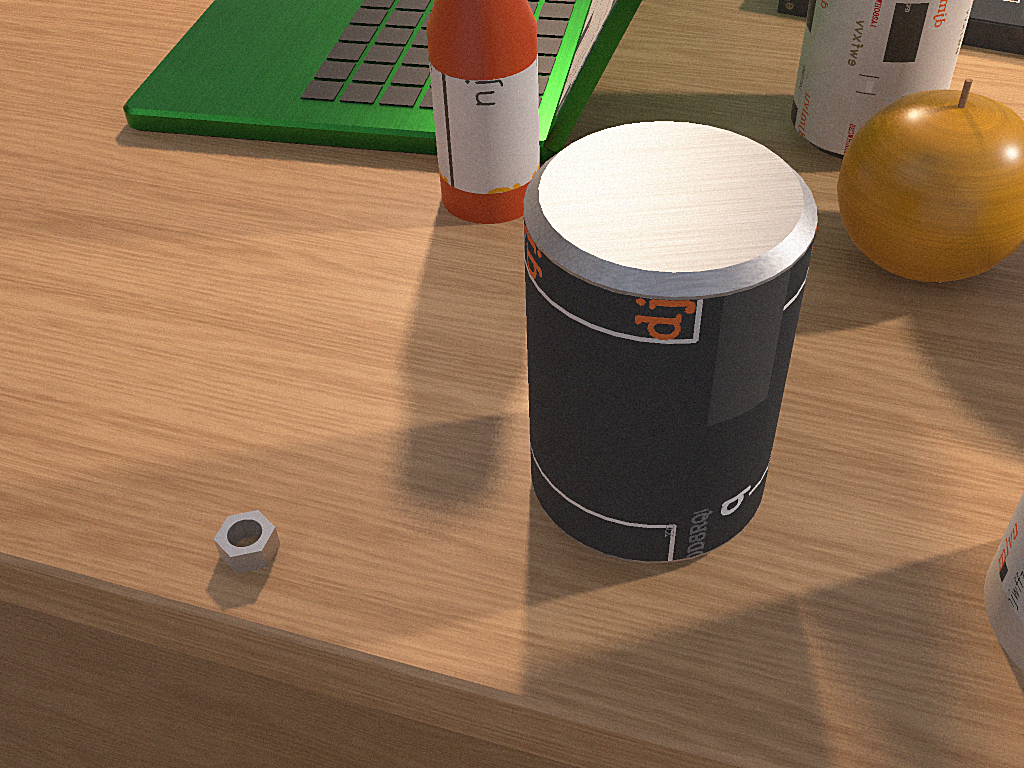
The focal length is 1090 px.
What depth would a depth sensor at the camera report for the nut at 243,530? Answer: 33.6 cm
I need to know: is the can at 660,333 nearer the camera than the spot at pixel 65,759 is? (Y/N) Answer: Y
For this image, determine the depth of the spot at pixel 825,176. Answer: 46.9 cm
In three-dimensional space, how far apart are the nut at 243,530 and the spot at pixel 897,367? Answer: 22.9 cm
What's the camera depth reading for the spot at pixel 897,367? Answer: 38.3 cm
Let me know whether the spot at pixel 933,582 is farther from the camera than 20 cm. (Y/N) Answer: Y
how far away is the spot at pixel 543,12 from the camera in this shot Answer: 56.0 cm
